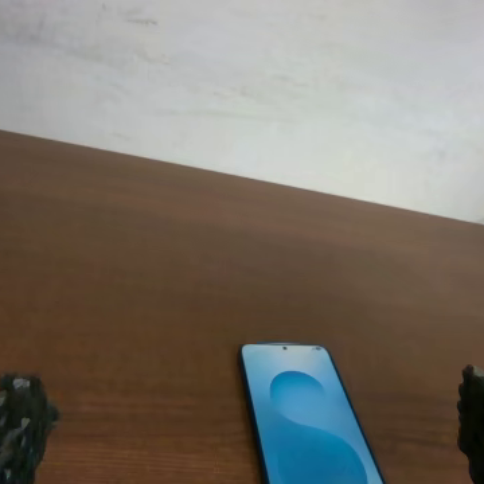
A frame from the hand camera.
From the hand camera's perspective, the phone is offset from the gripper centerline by 16.7 cm down.
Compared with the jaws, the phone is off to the right.
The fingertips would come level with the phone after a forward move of 12.4 cm.
